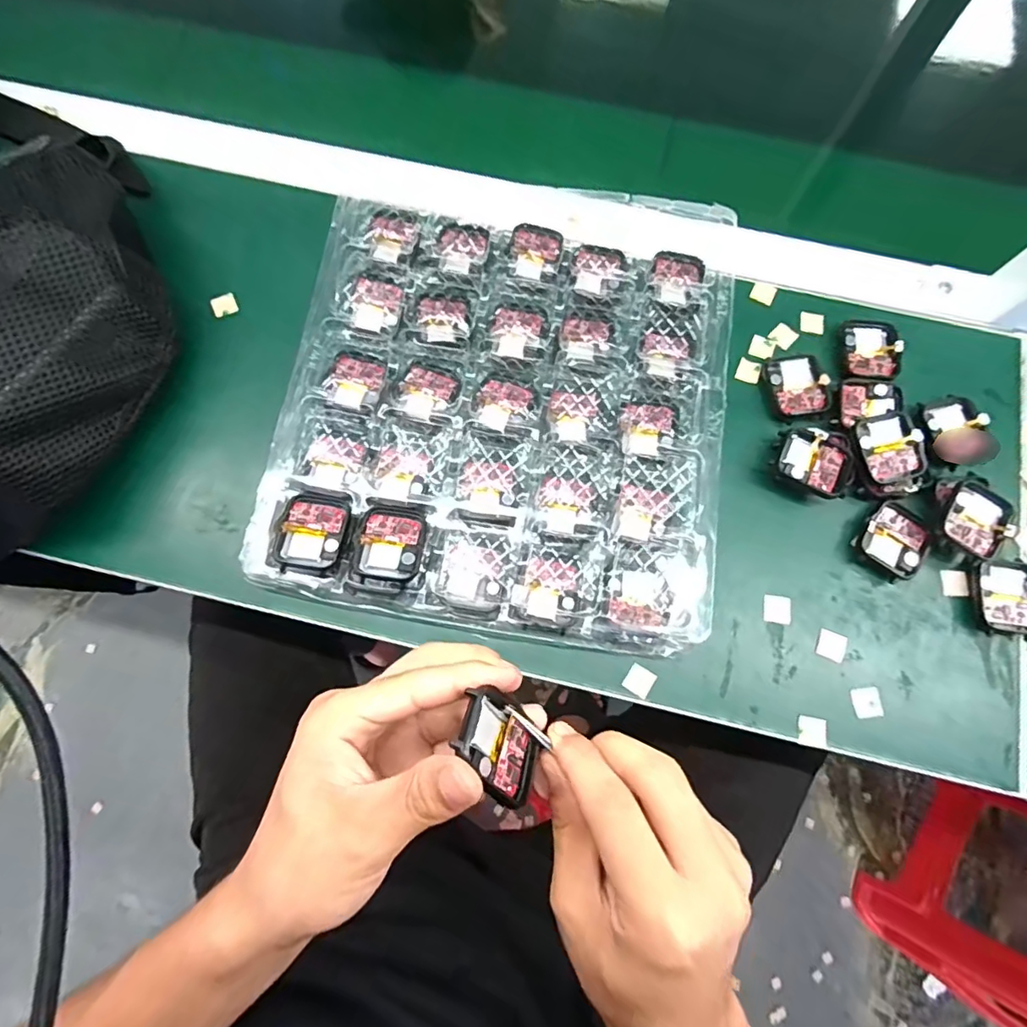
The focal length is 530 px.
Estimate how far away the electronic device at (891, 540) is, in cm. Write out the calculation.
Endpoints: (863, 520), (923, 560)
True size ≈ 4.4 cm
Apparent size = √((923 − 863)² + (560 − 520)²) = 72 px
Distance = focal length × true size ÷ apparent size = 530 × 4.4 ÷ 72 = 32.4 cm
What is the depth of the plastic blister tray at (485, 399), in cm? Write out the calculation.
Endpoints: (286, 390), (721, 464)
True size ≈ 28.2 cm
Apparent size = √((721 − 286)² + (464 − 390)²) = 441 px
Distance = focal length × true size ÷ apparent size = 530 × 28.2 ÷ 441 = 33.9 cm
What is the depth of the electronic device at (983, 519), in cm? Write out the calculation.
Endpoints: (951, 492), (1013, 536)
True size ≈ 4.6 cm
Apparent size = √((1013 − 951)² + (536 − 492)²) = 76 px
Distance = focal length × true size ÷ apparent size = 530 × 4.6 ÷ 76 = 32.1 cm
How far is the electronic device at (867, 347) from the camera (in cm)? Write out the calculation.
Endpoints: (839, 349), (904, 349)
True size ≈ 4.4 cm
Apparent size = 904 − 839 = 65 px
Distance = focal length × true size ÷ apparent size = 530 × 4.4 ÷ 65 = 35.9 cm
